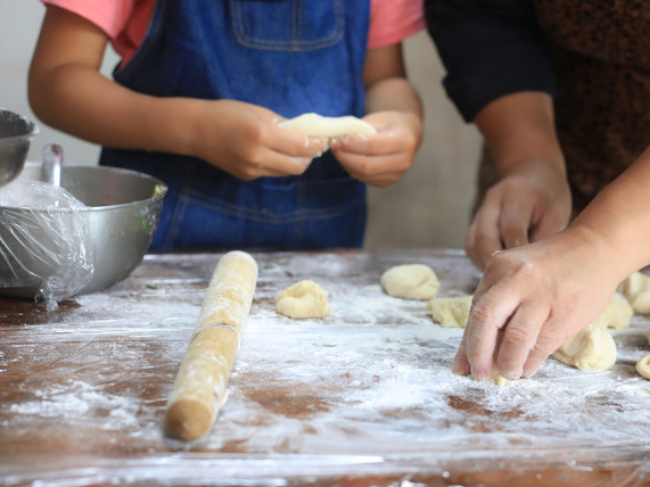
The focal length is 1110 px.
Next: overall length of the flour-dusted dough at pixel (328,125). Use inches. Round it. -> 4 inches or so.
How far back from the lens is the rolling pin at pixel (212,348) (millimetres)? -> Approximately 989 millimetres.
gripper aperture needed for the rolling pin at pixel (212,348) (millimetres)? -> Something like 41 millimetres.
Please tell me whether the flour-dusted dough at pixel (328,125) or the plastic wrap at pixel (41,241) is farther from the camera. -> That's the flour-dusted dough.
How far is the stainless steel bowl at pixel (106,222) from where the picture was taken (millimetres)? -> Close to 1120 millimetres.
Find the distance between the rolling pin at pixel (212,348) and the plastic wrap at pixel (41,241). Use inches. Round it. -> Approximately 9 inches.
